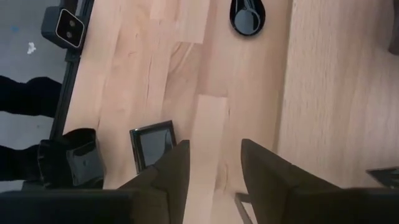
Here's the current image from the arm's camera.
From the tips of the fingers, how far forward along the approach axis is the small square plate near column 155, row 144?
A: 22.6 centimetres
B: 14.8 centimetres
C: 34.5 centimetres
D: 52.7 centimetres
B: 14.8 centimetres

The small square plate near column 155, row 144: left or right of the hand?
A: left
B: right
A: left

